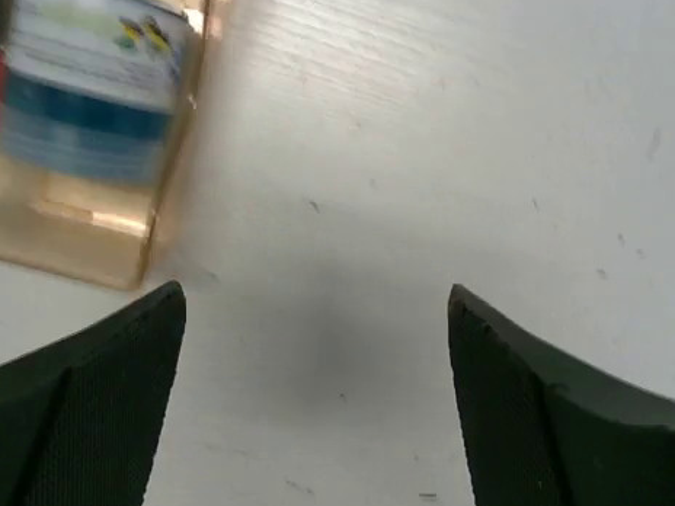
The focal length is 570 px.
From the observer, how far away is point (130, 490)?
0.381 ft

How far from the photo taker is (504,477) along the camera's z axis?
10.1cm

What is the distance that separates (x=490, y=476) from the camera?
0.11 m

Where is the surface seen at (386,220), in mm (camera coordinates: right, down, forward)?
(24, -16, 281)

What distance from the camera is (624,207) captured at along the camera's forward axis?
28.2 cm

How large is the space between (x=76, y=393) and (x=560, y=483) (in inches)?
2.90

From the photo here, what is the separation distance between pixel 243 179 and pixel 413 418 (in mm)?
154

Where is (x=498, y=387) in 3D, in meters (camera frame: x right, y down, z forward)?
(0.029, 0.024, 0.104)

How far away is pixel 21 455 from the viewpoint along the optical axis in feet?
0.25

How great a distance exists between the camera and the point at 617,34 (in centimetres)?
26.2

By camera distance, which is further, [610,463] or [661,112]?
[661,112]

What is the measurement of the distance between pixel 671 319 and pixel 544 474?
259 mm

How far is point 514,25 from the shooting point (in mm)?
261

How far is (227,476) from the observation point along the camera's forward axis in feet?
1.02

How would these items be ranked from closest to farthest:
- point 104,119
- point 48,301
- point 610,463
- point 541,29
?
point 610,463
point 104,119
point 541,29
point 48,301

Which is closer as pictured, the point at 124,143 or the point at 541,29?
the point at 124,143

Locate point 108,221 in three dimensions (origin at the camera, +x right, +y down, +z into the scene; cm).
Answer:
(-11.2, -1.5, 27.8)

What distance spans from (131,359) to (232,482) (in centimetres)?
22.4

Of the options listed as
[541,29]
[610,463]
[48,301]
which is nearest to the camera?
[610,463]

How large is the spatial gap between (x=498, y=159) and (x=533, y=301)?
0.250 feet

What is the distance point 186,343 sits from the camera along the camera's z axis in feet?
0.97

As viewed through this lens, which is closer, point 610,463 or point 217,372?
point 610,463

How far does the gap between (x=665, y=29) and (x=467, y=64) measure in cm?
9.5
